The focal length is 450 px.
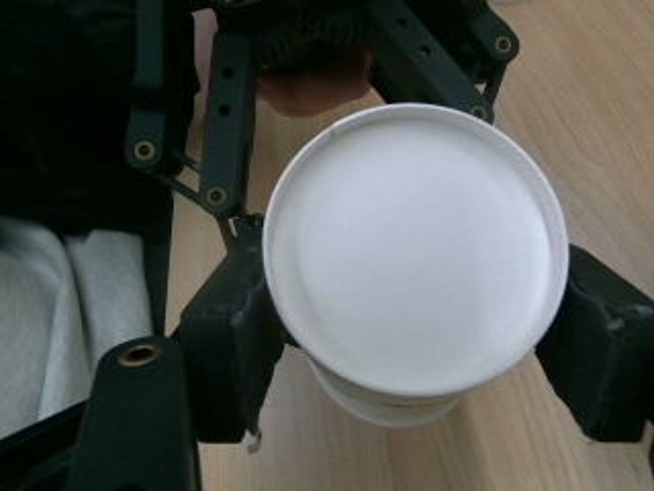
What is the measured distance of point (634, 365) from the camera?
67 mm

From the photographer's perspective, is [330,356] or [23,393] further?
[23,393]

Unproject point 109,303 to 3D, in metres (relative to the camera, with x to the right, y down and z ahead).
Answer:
(-0.134, 0.036, 0.289)

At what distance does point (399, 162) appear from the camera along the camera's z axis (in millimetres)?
83

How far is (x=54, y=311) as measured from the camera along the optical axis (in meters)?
0.286

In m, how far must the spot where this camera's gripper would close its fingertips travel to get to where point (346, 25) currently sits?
0.075

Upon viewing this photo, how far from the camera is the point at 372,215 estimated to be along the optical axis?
0.269 feet

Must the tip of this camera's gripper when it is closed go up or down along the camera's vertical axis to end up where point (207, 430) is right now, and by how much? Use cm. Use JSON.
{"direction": "down", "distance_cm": 2.4}

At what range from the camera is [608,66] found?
9.81 inches

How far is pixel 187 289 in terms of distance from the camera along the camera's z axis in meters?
0.274

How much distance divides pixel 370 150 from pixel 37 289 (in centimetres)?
28.9

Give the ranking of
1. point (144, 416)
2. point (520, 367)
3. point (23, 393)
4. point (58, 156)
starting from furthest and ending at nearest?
1. point (58, 156)
2. point (23, 393)
3. point (520, 367)
4. point (144, 416)

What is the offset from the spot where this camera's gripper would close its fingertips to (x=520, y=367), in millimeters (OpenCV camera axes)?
(65, 47, 76)

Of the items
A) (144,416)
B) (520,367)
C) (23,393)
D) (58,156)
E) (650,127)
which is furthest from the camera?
(58,156)

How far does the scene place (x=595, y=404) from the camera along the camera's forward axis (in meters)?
0.071

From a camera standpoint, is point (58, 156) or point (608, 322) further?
point (58, 156)

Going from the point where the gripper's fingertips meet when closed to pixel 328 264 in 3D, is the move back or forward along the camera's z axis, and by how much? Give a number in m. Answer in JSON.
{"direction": "back", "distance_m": 0.031}

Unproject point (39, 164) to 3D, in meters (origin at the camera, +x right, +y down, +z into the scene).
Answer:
(-0.199, -0.056, 0.327)

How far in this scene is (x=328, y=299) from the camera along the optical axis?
0.079 meters

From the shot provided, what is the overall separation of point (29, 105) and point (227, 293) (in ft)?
1.066

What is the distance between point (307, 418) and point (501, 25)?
0.178m

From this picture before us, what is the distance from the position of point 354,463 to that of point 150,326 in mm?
158

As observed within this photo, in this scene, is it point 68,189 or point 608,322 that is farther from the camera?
point 68,189

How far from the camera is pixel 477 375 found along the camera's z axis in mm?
72

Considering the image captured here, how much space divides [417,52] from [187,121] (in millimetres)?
71

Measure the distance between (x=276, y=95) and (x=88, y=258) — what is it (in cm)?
21.9

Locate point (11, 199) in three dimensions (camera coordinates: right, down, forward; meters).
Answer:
(-0.210, -0.031, 0.315)
